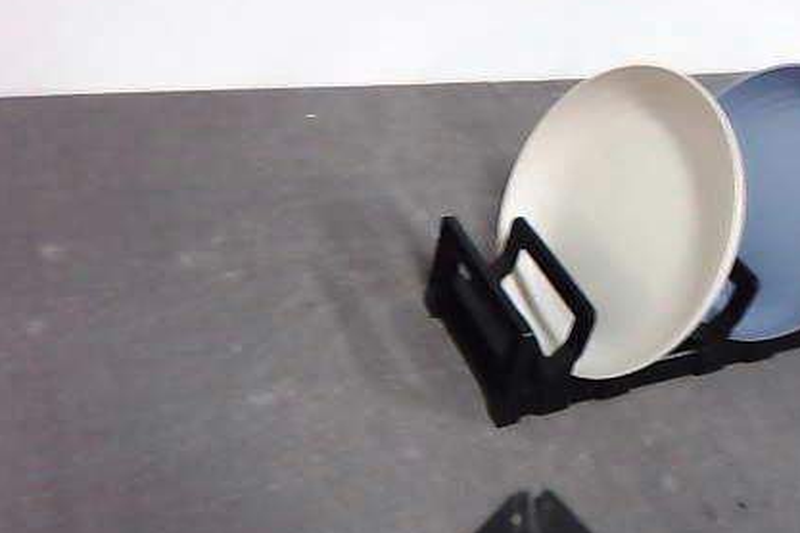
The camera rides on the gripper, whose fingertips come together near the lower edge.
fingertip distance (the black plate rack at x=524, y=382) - 15.6 inches
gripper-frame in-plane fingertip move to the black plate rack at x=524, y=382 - 0.2 inches to the left, 5.3 inches down
